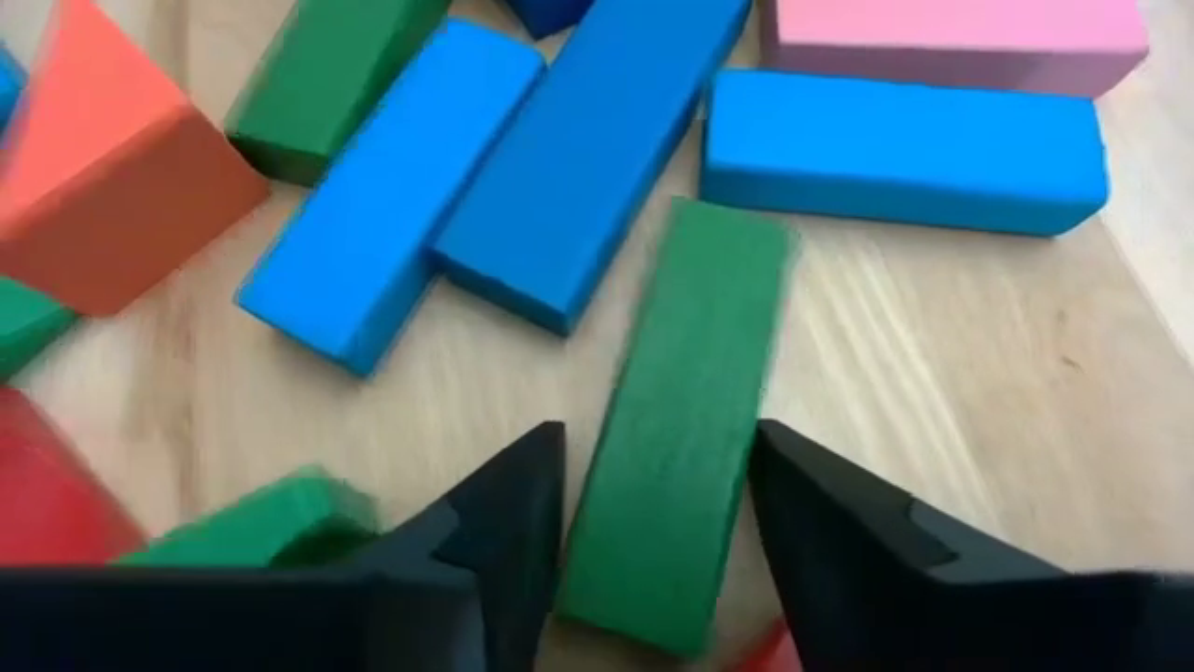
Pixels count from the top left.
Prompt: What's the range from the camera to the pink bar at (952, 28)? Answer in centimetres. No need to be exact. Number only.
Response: 13

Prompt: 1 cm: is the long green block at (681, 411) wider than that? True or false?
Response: true

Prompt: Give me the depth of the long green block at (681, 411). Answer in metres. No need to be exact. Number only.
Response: 0.10

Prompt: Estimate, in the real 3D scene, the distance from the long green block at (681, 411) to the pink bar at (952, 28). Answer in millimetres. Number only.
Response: 100

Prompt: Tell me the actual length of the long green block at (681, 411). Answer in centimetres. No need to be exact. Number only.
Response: 8

